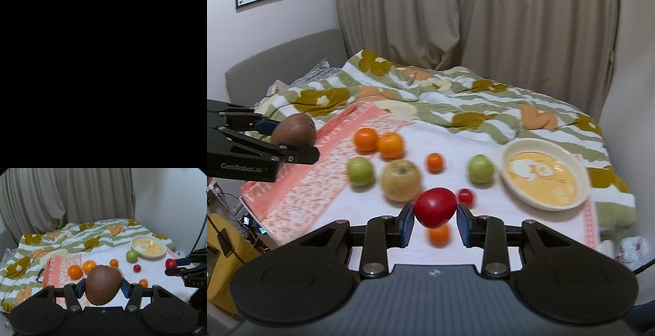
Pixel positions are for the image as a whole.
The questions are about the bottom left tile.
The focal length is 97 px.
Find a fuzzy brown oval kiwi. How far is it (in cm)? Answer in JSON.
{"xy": [103, 285], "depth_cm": 12.0}
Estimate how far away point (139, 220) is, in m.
1.397
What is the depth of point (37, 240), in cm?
90.2
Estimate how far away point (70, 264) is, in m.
0.450
